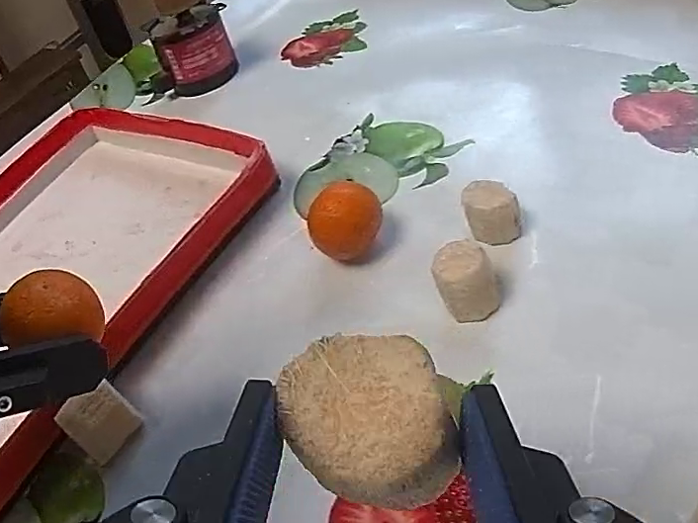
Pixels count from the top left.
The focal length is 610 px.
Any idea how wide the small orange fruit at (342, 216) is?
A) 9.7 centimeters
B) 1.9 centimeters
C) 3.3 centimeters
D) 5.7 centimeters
C)
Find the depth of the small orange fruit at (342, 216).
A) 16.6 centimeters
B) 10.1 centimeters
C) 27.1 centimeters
C)
